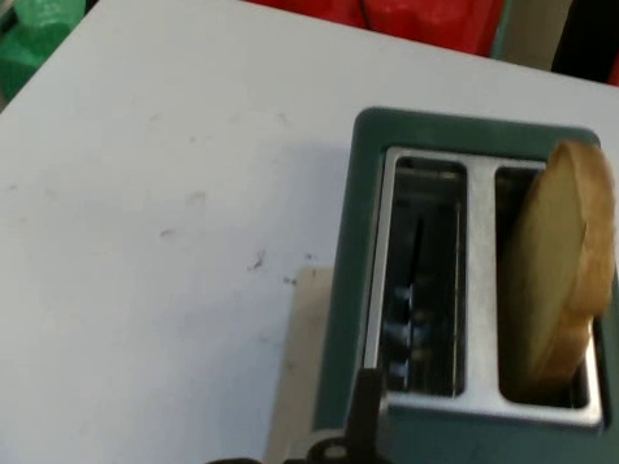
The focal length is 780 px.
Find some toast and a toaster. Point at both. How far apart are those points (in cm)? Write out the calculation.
Toast: pixel (565, 265), depth ≈ 30.7 cm
Toaster: pixel (342, 329), depth ≈ 31.9 cm
Offset across the image ≈ 9.2 cm
Depth offset = 31.9 − 30.7 = 1.2 cm
Total distance = √(offset across the image² + depth offset²) = √(9.2² + 1.2²) = 9.3 cm
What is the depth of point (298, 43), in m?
0.686
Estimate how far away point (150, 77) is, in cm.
63.8
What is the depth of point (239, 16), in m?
0.702
